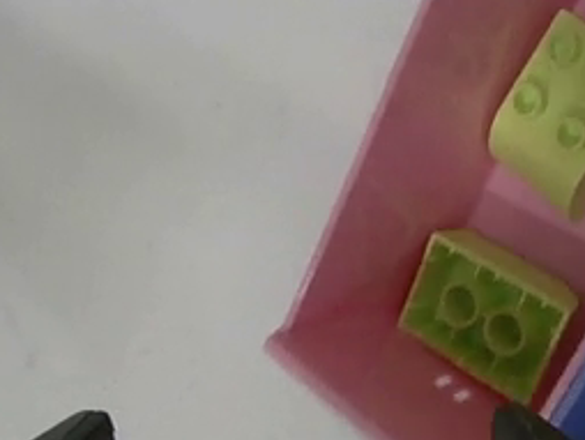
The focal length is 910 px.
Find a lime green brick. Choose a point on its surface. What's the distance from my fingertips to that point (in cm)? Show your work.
Where the fingertips would meet: at (301, 426), depth ~ 14.9 cm
Lime green brick: at (484, 307), depth ~ 25.8 cm
Forward = object depth - fingertip depth = 25.8 - 14.9 = 10.9 cm
Right of the fingertips ~ 4.8 cm
Down from the fingertips ~ -1.9 cm
Straight-line distance = sqrt(forward**2 + right**2 + down**2) = sqrt(10.9**2 + 4.8**2 + (-1.9)**2) = 12.1 cm
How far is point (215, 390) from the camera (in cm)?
36.4
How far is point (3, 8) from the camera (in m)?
0.424
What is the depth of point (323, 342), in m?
0.248
